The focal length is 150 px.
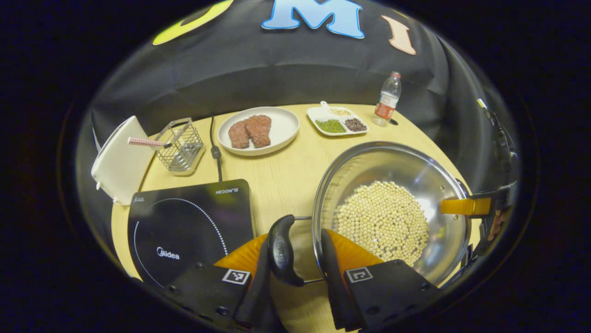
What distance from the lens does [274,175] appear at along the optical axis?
28.4 centimetres

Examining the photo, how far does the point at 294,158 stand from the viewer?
1.031ft

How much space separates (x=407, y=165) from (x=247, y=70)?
0.508 m

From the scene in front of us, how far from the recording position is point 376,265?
0.061 metres

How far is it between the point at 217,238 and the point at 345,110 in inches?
20.97

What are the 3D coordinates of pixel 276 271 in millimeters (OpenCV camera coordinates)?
(-15, 90, 87)

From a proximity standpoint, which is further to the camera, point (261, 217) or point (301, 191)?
point (301, 191)

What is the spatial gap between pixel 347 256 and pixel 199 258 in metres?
0.163

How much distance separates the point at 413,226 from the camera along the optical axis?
16.8cm

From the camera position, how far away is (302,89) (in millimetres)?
446

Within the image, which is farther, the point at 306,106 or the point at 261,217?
the point at 306,106

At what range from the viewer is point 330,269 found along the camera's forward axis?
7.3 cm

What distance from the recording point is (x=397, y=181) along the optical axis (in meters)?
0.221

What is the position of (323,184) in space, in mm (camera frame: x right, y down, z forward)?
(29, 20, 150)

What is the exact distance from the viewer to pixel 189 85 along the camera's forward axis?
0.317 m

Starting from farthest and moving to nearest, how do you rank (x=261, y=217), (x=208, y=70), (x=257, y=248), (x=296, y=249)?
(x=208, y=70) → (x=261, y=217) → (x=296, y=249) → (x=257, y=248)

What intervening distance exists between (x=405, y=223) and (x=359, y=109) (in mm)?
485
